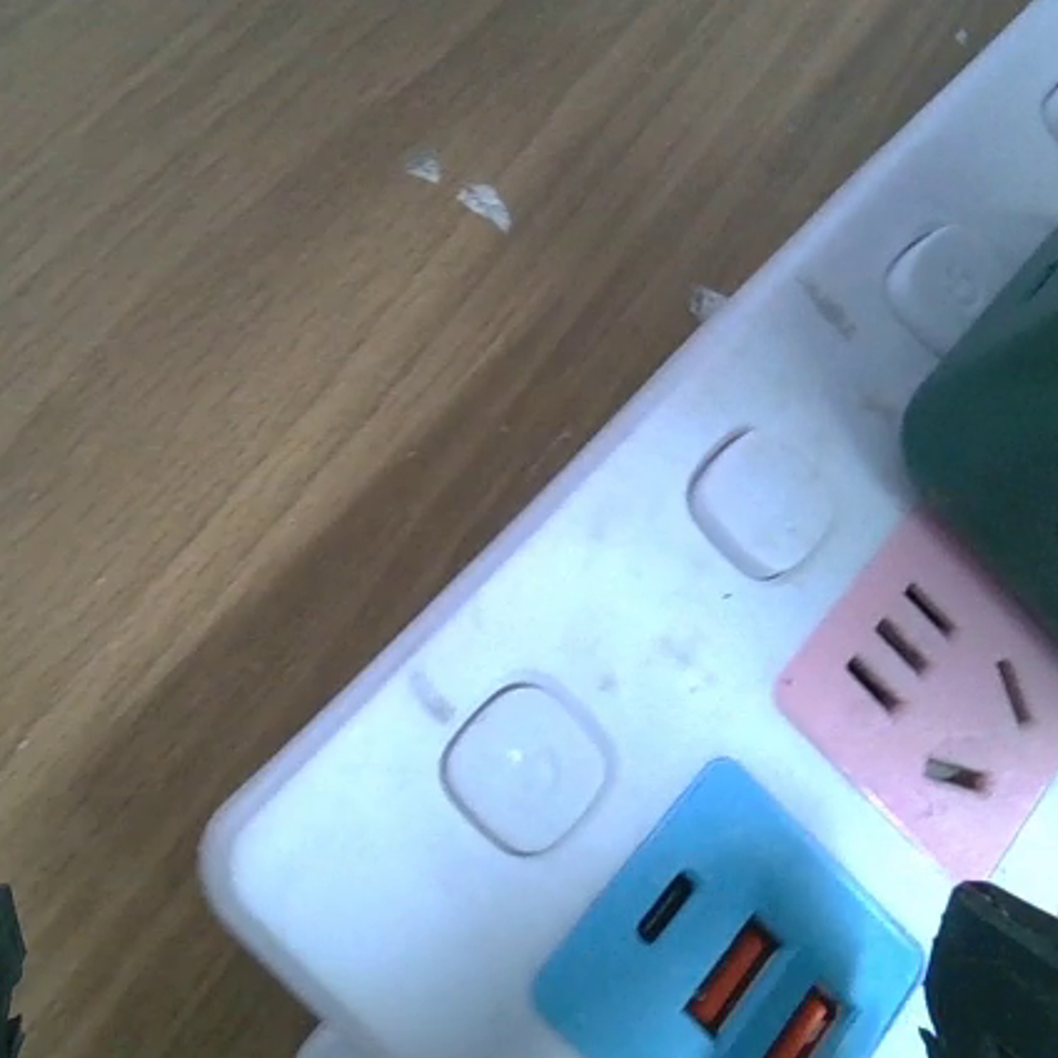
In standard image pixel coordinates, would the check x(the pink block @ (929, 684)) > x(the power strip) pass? yes
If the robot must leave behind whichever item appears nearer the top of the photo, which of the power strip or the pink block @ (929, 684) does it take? the power strip
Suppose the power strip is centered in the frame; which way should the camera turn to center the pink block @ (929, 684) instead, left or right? right
